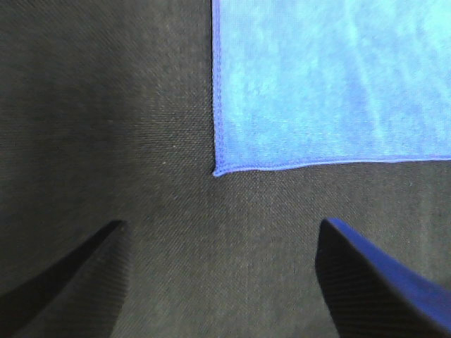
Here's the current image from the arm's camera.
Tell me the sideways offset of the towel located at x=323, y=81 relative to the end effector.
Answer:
7.3 cm right
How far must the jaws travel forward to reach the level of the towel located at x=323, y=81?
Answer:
about 14.8 cm
